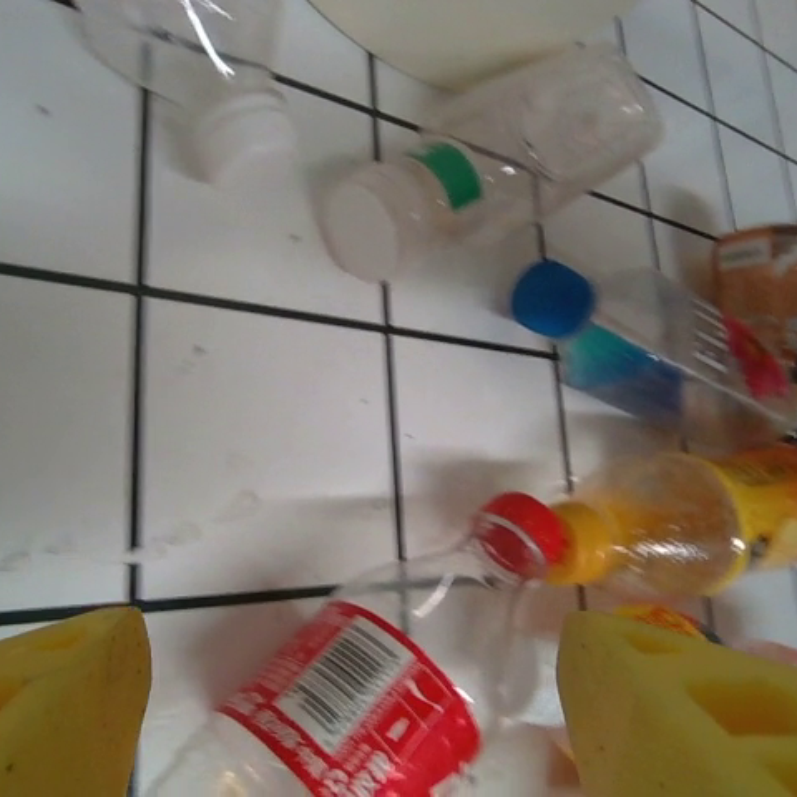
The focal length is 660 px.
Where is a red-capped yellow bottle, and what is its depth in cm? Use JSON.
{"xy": [679, 515], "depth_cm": 26.4}
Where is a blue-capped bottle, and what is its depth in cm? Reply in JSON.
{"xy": [630, 341], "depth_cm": 28.0}
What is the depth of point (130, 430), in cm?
20.5
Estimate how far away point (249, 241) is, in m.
0.24
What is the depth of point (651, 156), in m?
0.41
